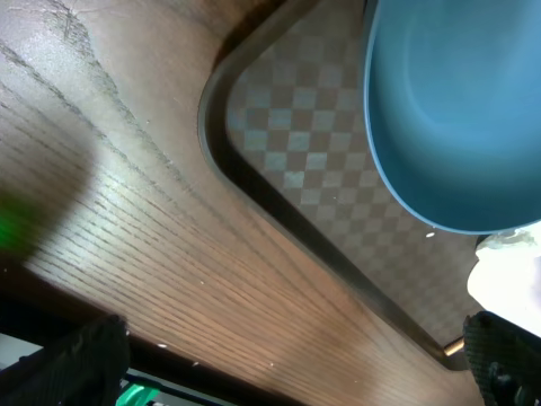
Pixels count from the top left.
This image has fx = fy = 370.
> Checking: how far is the spot at column 157, row 382 from my camera right now, in cm?
It's about 27.7 cm away.
> Find the distance between the spot at column 317, row 335 and the camera. I need it in cm.
31.5 cm from the camera.
> Is the spot at column 485, row 74 at less than 40 cm from the camera?
Yep
> Estimate how far from the lens the spot at column 321, row 94 is. I need it in cm.
It's roughly 19.7 cm from the lens.
